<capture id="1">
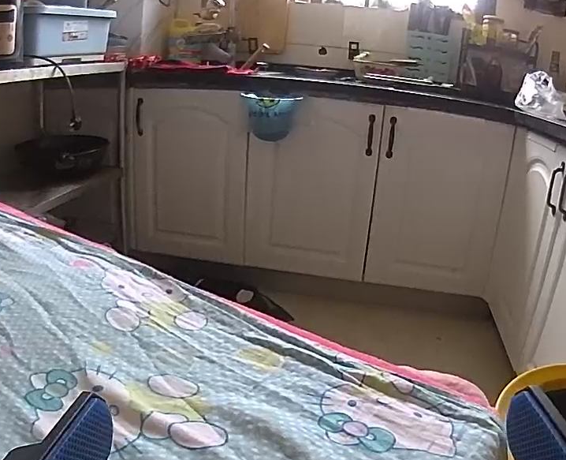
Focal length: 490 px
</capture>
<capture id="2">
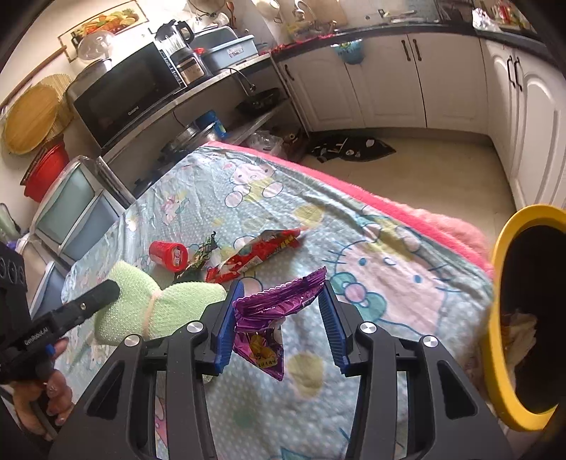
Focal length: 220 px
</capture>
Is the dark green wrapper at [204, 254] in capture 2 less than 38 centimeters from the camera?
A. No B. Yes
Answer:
B.
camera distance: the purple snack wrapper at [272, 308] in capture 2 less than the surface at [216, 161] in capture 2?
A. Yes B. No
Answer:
A.
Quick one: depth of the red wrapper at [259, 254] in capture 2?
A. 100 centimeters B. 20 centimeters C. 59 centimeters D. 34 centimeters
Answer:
B.
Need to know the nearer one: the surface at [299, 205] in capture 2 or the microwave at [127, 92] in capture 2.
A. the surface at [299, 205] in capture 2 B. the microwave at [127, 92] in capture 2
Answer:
A.
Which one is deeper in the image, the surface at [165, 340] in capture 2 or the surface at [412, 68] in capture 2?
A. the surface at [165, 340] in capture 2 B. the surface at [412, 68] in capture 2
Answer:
B.
